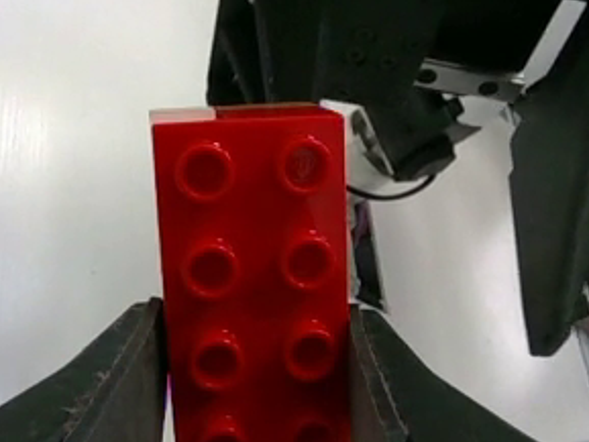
**Question:** Given the point at [292, 304] and the point at [13, 78], return the one farther from the camera.
**Answer:** point at [13, 78]

**Question:** So how far away from us is the point at [272, 312] in this picture in centimeters?
**Answer:** 13.9

**Question:** Quick one: depth of the point at [56, 290] in centimeters?
**Answer:** 46.4

**Question:** depth from camera for the point at [384, 161]
Use centimeters.
**Answer:** 62.7

**Question:** Estimate the camera's range to the point at [261, 410]. Use centimeters.
**Answer:** 14.1

